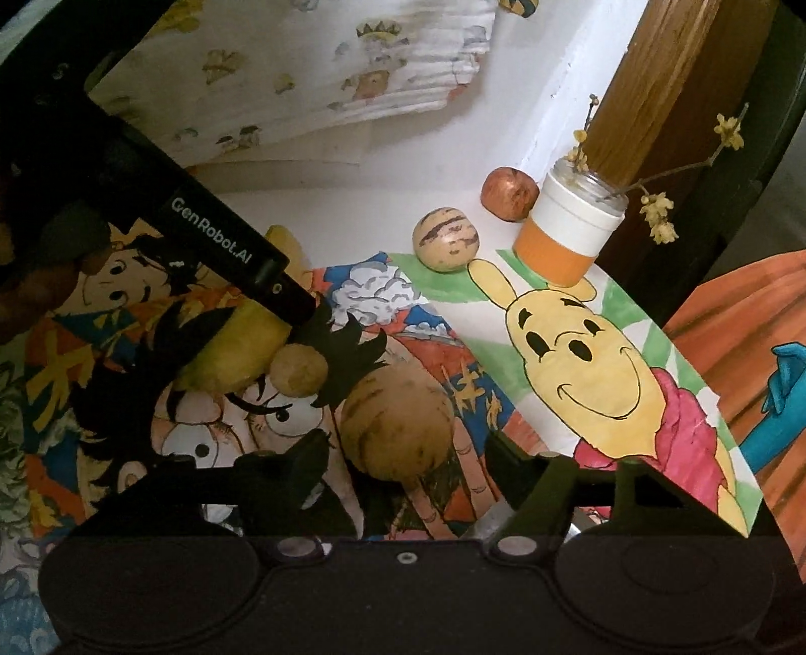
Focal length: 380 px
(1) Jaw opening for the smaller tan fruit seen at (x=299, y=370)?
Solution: 1.1 in
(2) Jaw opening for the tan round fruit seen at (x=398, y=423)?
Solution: 2.0 in
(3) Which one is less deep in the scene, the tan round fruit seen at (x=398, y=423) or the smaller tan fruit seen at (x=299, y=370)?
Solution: the tan round fruit
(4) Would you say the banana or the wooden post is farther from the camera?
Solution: the wooden post
